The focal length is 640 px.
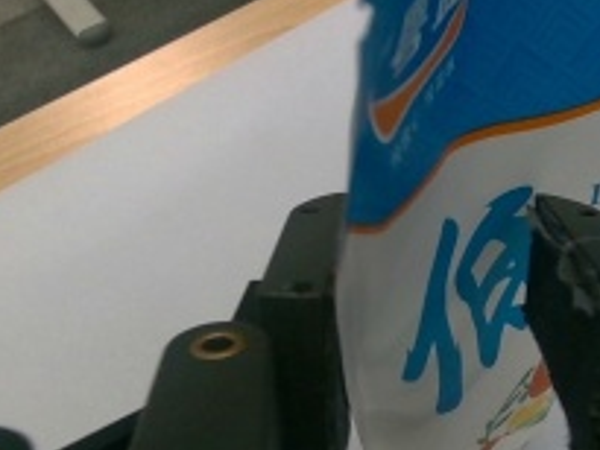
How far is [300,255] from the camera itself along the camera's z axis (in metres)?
0.09

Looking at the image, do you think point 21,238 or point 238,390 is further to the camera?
point 21,238

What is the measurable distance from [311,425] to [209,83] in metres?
0.24

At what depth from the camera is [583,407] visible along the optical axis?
0.261 ft

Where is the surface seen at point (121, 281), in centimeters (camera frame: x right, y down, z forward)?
(-6.4, 2.1, 24.4)

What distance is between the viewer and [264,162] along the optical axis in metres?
0.27

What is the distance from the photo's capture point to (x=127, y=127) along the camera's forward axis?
292 millimetres

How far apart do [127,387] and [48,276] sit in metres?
0.06

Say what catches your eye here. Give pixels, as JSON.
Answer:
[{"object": "pouch", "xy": [528, 132]}]

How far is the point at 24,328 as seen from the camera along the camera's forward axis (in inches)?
9.29

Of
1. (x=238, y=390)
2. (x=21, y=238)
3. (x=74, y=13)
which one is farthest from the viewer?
(x=74, y=13)

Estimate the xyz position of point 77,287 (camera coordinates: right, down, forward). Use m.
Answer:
(-0.079, 0.023, 0.244)

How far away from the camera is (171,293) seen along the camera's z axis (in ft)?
0.78

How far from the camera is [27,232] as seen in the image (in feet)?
0.86

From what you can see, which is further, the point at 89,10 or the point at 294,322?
the point at 89,10

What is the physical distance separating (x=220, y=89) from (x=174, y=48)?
0.07 metres

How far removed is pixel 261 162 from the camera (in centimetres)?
27.2
